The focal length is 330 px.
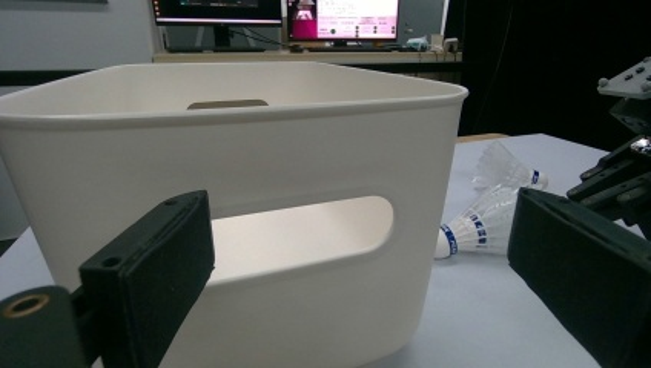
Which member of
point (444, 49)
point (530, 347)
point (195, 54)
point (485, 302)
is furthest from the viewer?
point (444, 49)

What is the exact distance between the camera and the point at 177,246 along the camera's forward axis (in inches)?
2.83

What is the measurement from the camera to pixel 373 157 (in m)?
0.127

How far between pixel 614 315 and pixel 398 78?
0.170 m

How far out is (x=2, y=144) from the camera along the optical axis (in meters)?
0.096

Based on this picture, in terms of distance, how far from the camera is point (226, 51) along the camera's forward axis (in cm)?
156.6

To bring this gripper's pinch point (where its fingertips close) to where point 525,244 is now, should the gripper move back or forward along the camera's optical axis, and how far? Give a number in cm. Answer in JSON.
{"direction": "back", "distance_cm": 2.9}

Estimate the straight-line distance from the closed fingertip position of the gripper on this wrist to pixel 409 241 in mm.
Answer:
53

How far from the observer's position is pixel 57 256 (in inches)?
4.30

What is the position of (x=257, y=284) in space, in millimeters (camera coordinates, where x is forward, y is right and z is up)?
(130, -27, -39)

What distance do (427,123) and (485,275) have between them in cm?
18.1

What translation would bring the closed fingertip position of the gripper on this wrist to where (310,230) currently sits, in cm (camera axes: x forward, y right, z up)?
(18.9, -2.3, -3.5)

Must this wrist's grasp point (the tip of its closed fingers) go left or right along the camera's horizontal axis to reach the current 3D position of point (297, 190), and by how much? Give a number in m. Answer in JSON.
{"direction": "left", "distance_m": 0.020}

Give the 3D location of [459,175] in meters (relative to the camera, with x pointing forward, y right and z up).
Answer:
(0.457, 0.184, 0.011)

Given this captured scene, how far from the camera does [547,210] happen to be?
78 millimetres

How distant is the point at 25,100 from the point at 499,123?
65.21 inches

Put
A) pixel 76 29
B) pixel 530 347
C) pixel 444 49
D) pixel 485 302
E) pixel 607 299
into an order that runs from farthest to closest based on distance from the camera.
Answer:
1. pixel 444 49
2. pixel 76 29
3. pixel 485 302
4. pixel 530 347
5. pixel 607 299

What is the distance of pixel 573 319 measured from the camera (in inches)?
2.82

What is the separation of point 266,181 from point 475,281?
0.206 meters

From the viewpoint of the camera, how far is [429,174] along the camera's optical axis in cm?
14.3

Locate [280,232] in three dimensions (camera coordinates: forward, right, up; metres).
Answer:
(0.302, -0.042, -0.044)

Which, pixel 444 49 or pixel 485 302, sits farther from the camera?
pixel 444 49

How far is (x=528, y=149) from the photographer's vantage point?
0.564 m

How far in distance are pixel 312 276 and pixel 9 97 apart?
12.9cm

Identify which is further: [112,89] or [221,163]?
[112,89]

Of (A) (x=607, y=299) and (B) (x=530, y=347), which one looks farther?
(B) (x=530, y=347)

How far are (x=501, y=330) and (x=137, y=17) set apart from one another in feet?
4.585
